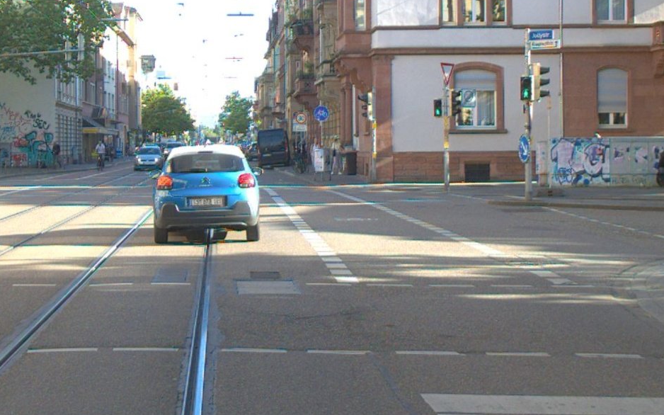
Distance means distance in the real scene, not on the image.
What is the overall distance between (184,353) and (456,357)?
80.1 inches

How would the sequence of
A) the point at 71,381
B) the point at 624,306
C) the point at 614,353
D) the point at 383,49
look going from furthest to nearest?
1. the point at 383,49
2. the point at 624,306
3. the point at 614,353
4. the point at 71,381

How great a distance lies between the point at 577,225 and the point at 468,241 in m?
4.61

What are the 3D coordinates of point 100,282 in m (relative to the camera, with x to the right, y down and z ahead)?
(-2.63, 0.82, 12.91)

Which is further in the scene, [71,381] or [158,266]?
[158,266]

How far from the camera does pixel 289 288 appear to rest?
40.8ft

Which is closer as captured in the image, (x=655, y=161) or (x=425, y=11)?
(x=655, y=161)

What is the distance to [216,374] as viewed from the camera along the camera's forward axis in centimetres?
774

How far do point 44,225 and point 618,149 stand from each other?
2385 centimetres

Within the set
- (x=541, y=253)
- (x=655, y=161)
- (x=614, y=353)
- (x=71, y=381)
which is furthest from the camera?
(x=655, y=161)

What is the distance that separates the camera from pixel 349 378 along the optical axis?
7841 millimetres

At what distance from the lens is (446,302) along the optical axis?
1160 cm

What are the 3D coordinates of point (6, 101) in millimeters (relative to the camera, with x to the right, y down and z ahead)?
(-22401, -6903, 77129)

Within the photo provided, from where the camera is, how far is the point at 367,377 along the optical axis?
7.87 meters

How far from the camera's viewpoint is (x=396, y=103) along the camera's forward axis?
4384cm

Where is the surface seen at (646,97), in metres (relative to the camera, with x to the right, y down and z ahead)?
(11.81, -3.97, 44.08)

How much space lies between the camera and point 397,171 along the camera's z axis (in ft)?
144

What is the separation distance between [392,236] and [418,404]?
38.8 ft

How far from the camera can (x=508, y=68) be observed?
44.2 m

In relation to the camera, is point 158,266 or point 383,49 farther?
point 383,49

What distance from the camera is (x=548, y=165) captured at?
133ft

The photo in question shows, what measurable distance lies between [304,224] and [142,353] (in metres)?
12.9

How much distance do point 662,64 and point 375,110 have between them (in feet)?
35.5
